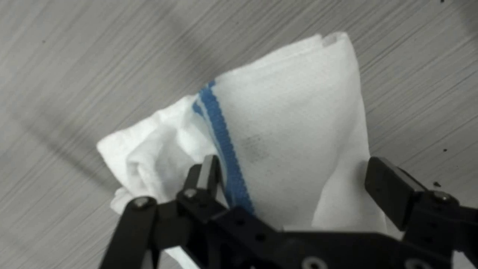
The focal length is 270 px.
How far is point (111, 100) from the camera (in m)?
0.15
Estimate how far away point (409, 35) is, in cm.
13.8
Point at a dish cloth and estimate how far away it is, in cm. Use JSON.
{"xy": [274, 117], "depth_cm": 12.6}
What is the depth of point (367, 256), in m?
0.09
